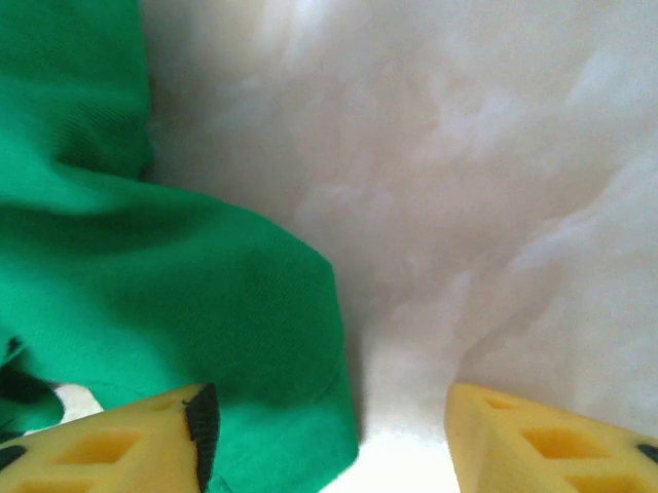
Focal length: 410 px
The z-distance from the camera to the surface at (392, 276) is 9.7 cm.
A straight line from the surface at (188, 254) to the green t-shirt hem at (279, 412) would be 4.5 cm long.
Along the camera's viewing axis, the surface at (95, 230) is 9.5 cm out.
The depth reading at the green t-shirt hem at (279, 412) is 10.0 cm.
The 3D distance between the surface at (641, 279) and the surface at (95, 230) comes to 11.8 cm.
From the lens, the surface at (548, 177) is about 8.2 cm away.
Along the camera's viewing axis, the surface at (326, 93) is 9.9 cm out.
